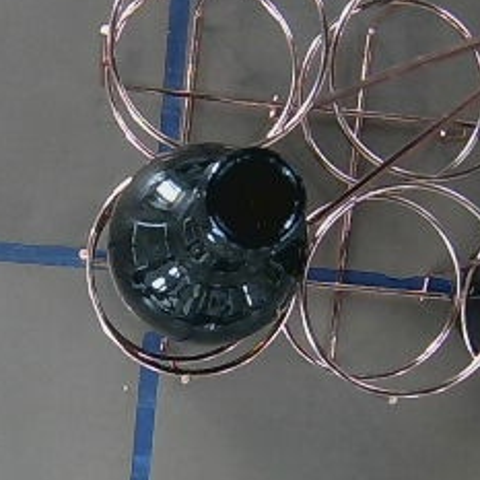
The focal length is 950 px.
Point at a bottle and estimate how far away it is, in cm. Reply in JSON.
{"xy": [207, 231], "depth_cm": 24.3}
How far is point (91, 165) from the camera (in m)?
0.488
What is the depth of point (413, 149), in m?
0.460
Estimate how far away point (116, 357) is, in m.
0.499
